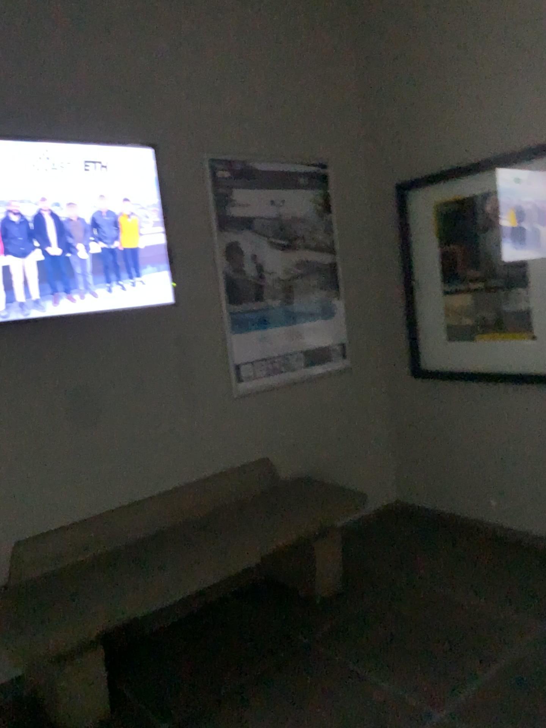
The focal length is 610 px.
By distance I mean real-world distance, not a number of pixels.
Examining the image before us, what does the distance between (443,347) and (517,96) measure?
1.32 meters

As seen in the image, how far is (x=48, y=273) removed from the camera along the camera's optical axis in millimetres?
2463

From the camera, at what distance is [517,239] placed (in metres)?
2.99

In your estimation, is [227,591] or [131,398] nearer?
[131,398]

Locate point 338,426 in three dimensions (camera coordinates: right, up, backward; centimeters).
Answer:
(40, -42, -361)

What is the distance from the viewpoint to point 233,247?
3.10 m

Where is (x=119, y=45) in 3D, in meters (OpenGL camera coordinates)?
(-0.68, 1.39, -2.72)

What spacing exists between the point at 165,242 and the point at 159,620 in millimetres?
1754

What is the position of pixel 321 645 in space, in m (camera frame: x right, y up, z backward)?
(0.21, -1.20, -2.52)

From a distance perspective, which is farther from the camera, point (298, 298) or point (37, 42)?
point (298, 298)

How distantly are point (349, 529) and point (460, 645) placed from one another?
1.25 metres

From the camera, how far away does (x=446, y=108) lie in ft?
10.5

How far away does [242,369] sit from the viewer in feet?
10.3

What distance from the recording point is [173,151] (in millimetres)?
2865

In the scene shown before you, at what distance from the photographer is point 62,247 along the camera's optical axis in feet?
8.18

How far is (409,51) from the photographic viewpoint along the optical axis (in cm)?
330

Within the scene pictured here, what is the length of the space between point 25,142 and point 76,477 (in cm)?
139

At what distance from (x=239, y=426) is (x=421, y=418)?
1.17m

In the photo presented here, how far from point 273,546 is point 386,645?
1.97 feet

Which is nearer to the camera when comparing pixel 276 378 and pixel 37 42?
pixel 37 42

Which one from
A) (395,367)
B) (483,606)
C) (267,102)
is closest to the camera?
(483,606)

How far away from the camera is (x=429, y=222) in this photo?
3.38m

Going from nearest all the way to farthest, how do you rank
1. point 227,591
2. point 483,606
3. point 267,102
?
point 483,606, point 227,591, point 267,102
